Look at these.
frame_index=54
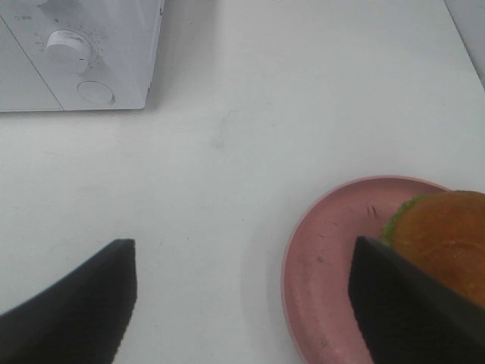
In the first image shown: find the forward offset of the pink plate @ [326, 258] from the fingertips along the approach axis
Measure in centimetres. 19 centimetres
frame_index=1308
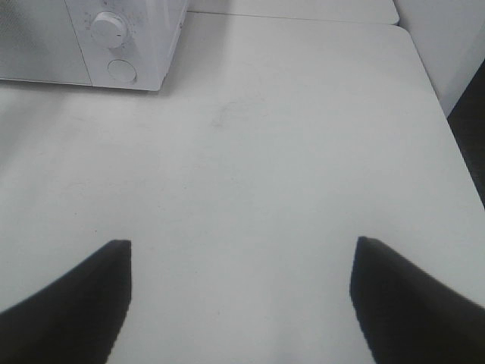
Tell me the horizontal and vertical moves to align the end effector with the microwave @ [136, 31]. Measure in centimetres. 12 centimetres left; 6 centimetres up
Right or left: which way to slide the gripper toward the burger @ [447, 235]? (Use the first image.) Right
